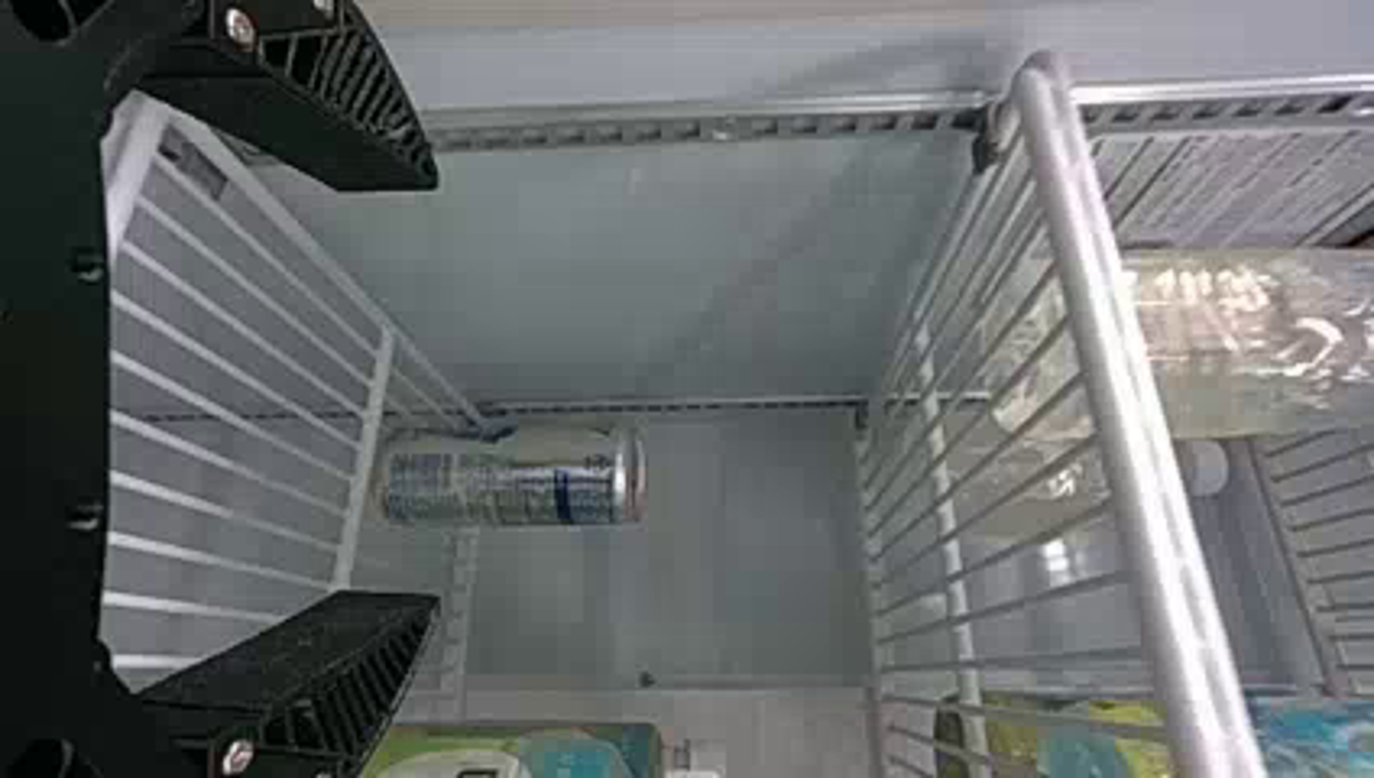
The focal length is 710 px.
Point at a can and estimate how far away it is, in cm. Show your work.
Location: (555, 478)
Opposite edges: (374, 476), (643, 476)
Size in the image = 643 − 374 = 269 px
Real size ≈ 13.6 cm
Depth = focal length × real size ÷ size in the image = 710 × 13.6 ÷ 269 = 35.9 cm
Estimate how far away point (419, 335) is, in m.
0.400
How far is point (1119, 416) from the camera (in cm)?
16.1
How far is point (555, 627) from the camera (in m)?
0.492
